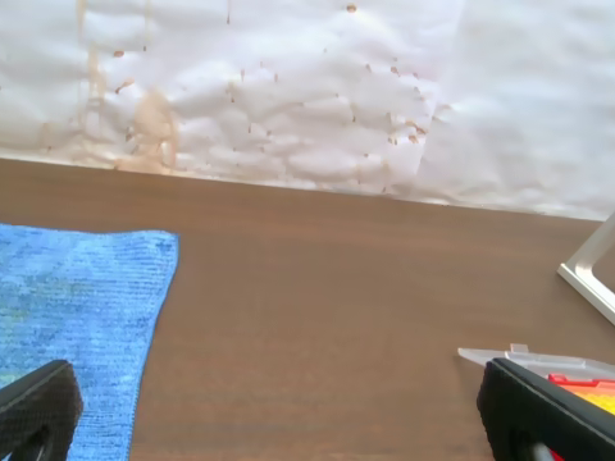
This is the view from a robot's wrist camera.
### How far are the tips of the gripper jaws from the cloth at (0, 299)? Use a full sentence.
Measured at the fingertips, my distance to the cloth is 33.2cm.

